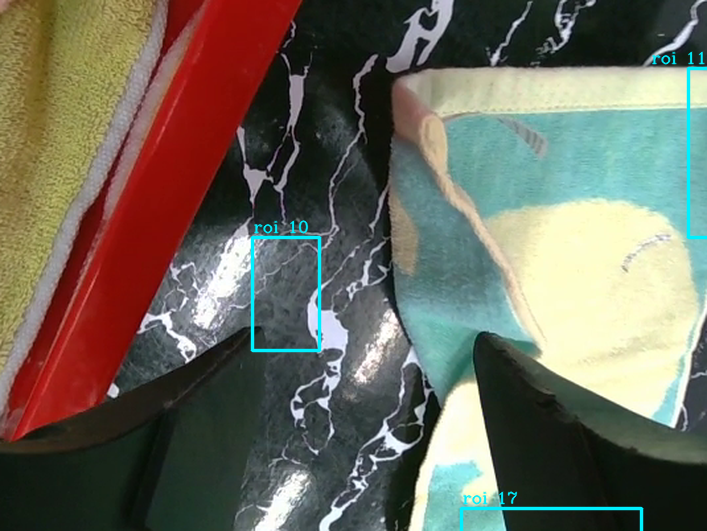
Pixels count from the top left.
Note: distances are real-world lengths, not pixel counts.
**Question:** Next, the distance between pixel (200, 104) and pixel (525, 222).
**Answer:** approx. 15.8 cm

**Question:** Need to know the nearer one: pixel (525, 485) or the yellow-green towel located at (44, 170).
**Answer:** pixel (525, 485)

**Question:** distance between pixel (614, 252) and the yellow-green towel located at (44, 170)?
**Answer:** approx. 23.2 cm

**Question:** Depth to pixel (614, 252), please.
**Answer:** approx. 24.0 cm

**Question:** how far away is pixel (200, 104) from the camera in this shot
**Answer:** approx. 9.6 cm

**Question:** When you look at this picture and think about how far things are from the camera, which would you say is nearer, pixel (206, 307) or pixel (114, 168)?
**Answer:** pixel (114, 168)

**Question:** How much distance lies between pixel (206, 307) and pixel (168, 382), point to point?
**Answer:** approx. 9.8 cm

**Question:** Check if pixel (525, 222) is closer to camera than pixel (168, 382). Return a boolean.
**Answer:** false

